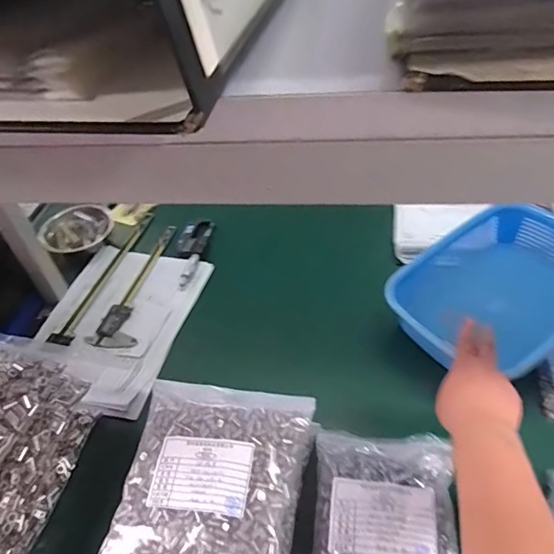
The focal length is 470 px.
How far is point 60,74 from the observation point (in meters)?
0.171

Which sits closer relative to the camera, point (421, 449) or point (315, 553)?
point (315, 553)

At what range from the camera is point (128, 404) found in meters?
0.629

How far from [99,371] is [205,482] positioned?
0.275 meters

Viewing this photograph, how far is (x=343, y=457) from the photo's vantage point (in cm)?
51.0

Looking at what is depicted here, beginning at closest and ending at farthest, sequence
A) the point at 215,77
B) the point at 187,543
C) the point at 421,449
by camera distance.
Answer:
the point at 215,77 < the point at 187,543 < the point at 421,449

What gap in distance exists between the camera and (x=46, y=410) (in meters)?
0.521

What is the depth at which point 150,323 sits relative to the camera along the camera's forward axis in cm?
73.3

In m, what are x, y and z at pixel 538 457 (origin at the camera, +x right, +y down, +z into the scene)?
(0.317, 0.218, 0.565)

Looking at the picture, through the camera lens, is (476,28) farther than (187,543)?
No

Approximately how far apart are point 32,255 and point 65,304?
0.103 meters

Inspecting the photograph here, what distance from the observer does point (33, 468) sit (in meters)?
0.490

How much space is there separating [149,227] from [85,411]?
40.4 centimetres

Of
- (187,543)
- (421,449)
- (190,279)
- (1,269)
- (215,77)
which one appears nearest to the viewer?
(215,77)

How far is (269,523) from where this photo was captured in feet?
1.442

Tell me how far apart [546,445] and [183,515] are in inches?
16.95

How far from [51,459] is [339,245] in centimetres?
54.7

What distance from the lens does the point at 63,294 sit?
2.546ft

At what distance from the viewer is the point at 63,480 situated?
0.561 meters

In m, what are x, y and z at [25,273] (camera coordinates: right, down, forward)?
(-0.378, -0.006, 0.700)

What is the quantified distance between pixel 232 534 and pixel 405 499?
0.553ft

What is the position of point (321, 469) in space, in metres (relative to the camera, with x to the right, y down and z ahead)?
(0.047, 0.206, 0.499)

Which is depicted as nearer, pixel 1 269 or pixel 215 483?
pixel 215 483
